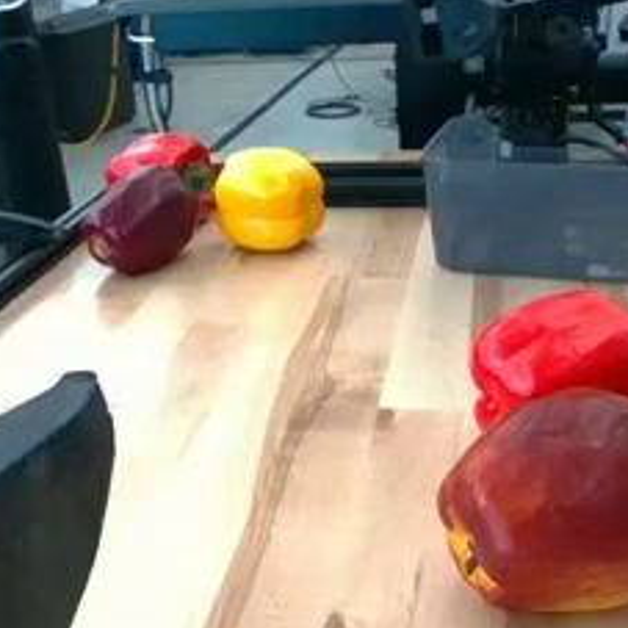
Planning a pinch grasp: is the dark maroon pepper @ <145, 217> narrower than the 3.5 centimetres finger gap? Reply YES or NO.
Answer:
NO
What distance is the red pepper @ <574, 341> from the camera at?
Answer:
roughly 39.0 centimetres
